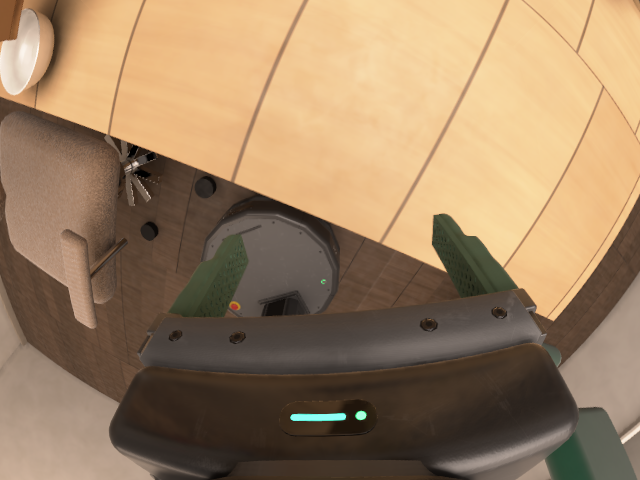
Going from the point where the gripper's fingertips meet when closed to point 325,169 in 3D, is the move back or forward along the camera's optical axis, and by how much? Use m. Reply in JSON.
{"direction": "forward", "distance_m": 0.124}

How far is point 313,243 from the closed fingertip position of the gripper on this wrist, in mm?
831

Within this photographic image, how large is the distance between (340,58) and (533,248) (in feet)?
1.119

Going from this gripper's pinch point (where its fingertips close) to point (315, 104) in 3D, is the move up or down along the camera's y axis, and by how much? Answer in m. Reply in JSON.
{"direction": "up", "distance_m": 0.130}

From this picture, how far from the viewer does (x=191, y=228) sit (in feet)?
4.168

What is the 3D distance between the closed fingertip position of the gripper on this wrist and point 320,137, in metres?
0.149

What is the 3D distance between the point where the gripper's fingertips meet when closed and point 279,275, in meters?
0.926

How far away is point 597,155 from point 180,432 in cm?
47.9

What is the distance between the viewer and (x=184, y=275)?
1.408m

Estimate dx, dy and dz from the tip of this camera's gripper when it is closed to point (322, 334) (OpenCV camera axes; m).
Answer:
(-0.009, 0.025, -0.093)

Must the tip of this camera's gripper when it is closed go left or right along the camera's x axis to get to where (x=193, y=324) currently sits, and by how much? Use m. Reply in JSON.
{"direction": "left", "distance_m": 0.048}

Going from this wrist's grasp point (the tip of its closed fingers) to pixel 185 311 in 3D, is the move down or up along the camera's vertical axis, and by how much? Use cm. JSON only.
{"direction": "down", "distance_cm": 2.9}

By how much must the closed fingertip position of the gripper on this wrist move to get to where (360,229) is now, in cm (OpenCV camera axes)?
(3.5, -1.1, 15.5)

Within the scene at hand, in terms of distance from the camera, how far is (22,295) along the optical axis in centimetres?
171.1

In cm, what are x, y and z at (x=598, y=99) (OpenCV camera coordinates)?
(36.0, -18.2, 21.2)

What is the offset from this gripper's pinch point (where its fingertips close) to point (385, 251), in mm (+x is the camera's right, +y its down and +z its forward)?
(289, 53, 1121)

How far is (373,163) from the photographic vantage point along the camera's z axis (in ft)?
0.926

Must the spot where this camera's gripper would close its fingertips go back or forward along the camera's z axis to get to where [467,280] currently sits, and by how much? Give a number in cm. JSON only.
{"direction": "back", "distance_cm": 5.4}

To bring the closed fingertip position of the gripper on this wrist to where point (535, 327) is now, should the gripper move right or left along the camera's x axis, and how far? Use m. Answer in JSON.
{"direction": "right", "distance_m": 0.046}

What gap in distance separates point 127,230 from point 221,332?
1577 mm
